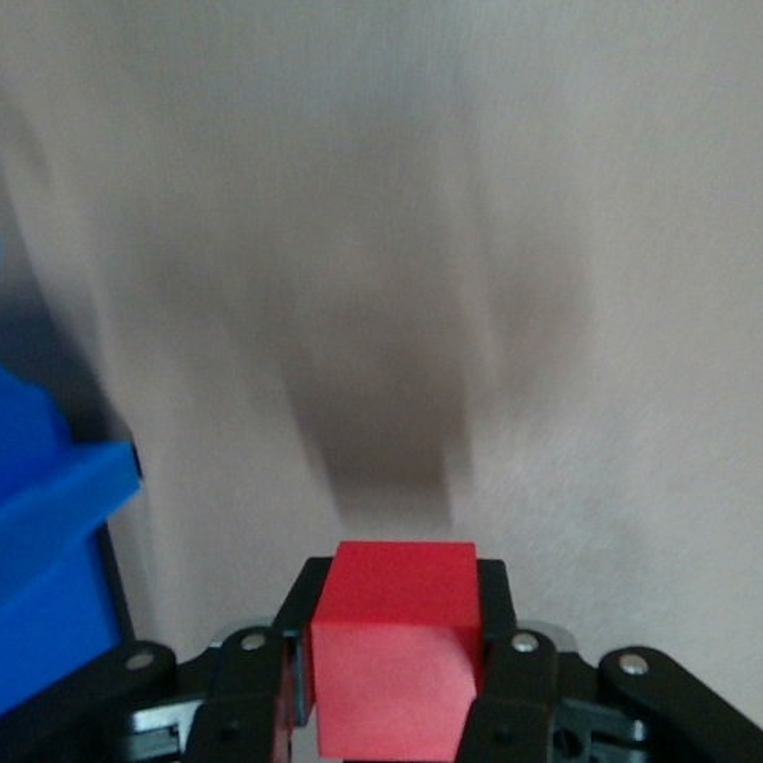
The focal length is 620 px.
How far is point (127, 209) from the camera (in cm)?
17.8
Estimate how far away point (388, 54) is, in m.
0.16
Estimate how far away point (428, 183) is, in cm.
16.9
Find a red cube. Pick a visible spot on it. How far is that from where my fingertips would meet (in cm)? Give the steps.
Where the fingertips would meet: pixel (404, 621), depth ≈ 16.4 cm
Red cube: pixel (396, 646), depth ≈ 12.4 cm
Ahead = object depth - fingertip depth = 12.4 - 16.4 = -4.0 cm
Right of the fingertips ≈ 0.1 cm
Down from the fingertips ≈ -1.0 cm
Straight-line distance = √(ahead² + right² + down²) = √((-4.0)² + 0.1² + (-1.0)²) = 4.1 cm
